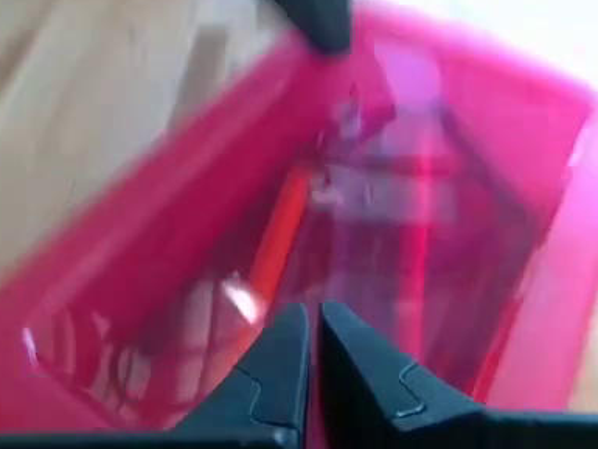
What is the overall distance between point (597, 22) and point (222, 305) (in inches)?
12.12

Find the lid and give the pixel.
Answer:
(281, 235)

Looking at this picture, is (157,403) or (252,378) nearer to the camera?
(252,378)

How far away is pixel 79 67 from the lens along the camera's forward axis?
0.263m

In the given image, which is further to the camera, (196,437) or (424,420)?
(424,420)

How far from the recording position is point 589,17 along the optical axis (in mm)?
336

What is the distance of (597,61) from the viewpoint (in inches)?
12.08

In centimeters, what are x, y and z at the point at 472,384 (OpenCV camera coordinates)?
(5.4, 5.1, 16.1)

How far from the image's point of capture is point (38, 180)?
212 millimetres

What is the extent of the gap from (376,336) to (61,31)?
0.912ft

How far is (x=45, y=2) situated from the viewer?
29.8 cm

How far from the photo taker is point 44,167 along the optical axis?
21.7 centimetres

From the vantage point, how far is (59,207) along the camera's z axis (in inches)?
8.05

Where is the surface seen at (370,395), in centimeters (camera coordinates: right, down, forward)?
(0.9, 2.2, 6.5)

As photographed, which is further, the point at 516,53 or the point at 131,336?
the point at 516,53

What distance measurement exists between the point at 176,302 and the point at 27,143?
11.6cm

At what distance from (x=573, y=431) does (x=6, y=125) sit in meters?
0.260

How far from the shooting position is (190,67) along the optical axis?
0.889 feet
